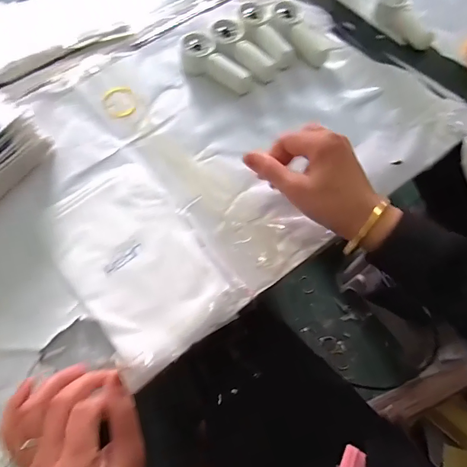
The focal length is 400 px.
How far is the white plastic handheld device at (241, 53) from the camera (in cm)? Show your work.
Opposite edges: (216, 21), (270, 81)
Actual span ≈ 11.3 cm
Apparent span = √((270 − 216)² + (81 − 21)²) = 81 px
Depth = focal length × actual span / apparent span = 400 × 11.3 / 81 = 55.8 cm
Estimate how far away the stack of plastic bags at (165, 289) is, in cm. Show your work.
Opposite edges: (76, 190), (193, 343)
Actual span ≈ 21.0 cm
Apparent span = √((193 − 76)² + (343 − 190)²) = 193 px
Depth = focal length × actual span / apparent span = 400 × 21.0 / 193 = 43.5 cm
